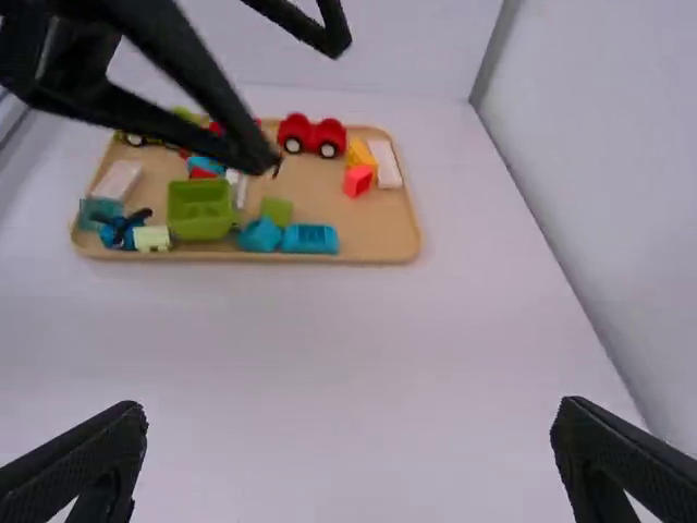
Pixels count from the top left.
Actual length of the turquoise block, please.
0.060 metres

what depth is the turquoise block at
0.463 metres

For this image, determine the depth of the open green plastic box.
0.469 metres

